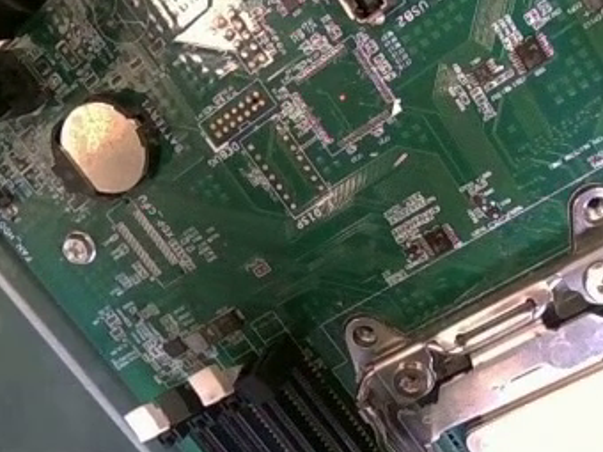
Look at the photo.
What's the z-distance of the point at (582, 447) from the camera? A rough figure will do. 14cm.
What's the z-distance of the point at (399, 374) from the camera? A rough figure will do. 15cm.
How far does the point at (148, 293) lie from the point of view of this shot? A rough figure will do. 17cm.
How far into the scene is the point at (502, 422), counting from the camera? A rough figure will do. 15cm.
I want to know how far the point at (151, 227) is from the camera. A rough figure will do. 16cm.
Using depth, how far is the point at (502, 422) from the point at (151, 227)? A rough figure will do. 9cm.
